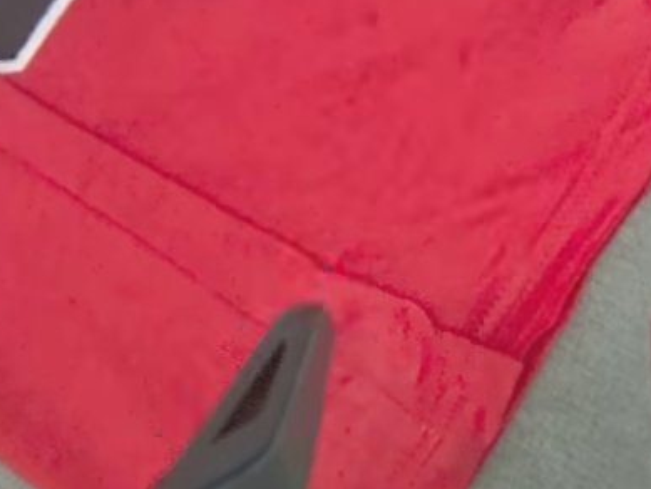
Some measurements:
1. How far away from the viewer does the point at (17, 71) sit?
218 mm
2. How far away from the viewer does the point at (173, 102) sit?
213 mm
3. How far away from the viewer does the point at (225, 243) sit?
205 mm
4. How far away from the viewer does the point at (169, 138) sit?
211 mm
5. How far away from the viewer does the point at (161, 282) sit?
205 mm
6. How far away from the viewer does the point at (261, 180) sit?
207 mm
